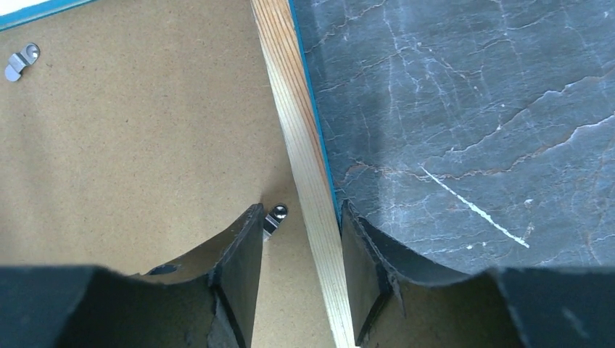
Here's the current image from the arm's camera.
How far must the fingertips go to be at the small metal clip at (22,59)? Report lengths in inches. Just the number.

6.1

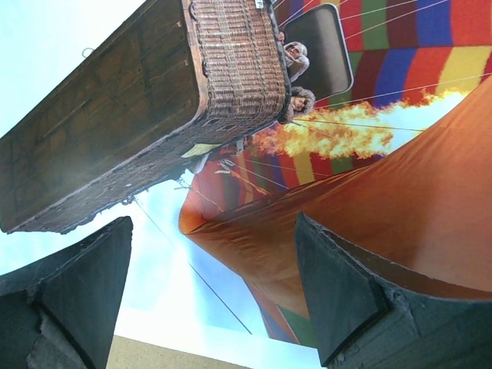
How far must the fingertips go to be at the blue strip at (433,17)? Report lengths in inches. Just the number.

5.0

